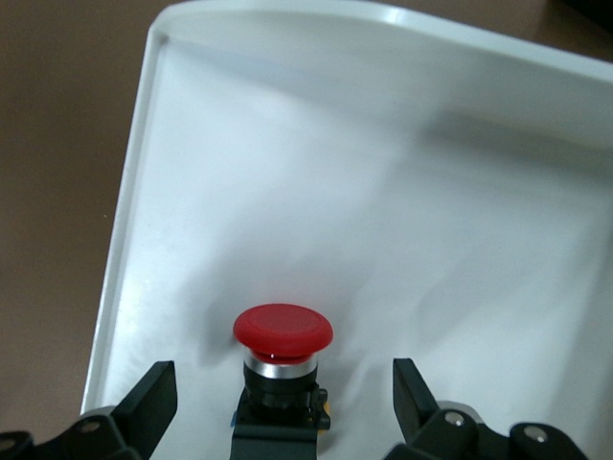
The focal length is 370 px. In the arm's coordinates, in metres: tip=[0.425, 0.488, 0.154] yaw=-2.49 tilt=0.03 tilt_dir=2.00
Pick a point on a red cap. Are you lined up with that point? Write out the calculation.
Red cap: at (285, 333)
Spot straight below the gripper: (285, 352)
Gap right in the image ≈ 0.000 m
Gap up in the image ≈ 0.009 m
Image right, in the arm's axes = (cos(yaw), sin(yaw)) = (cos(-2.49), sin(-2.49)) = (-0.795, -0.606)
Image up, in the arm's axes = (-sin(yaw), cos(yaw)) = (0.606, -0.795)
Move = gap right * image right + gap up * image up = 0.000 * (-0.795, -0.606) + 0.009 * (0.606, -0.795) = (0.005, -0.007) m
New position = tip + move = (0.425, 0.488) + (0.005, -0.007) = (0.430, 0.481) m
Length of the move = sqrt(0.005^2 + (-0.007)^2) = 0.009 m
Lined up (within 0.02 m)? 0.009 < 0.02, so yes
